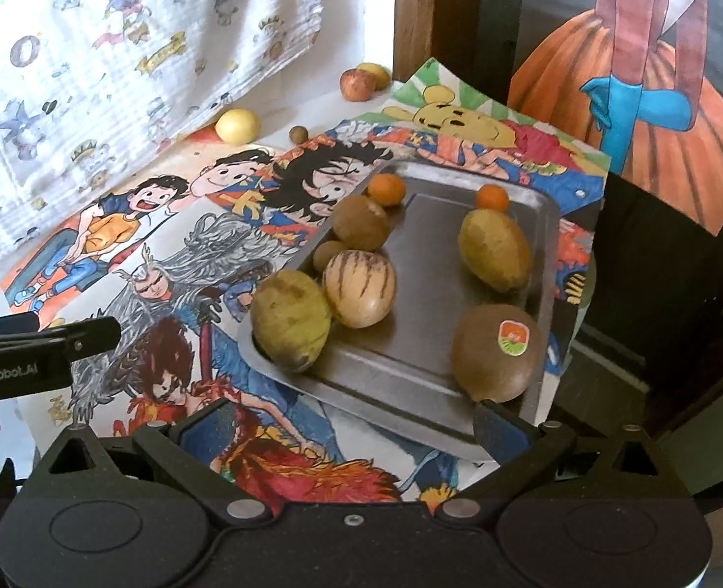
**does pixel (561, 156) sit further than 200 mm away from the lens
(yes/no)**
yes

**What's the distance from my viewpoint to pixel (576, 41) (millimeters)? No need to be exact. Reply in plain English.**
Depth: 521 mm.

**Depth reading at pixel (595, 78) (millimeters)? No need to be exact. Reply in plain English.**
I'd estimate 550 mm.

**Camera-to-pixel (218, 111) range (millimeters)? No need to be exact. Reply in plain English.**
Around 434 mm.

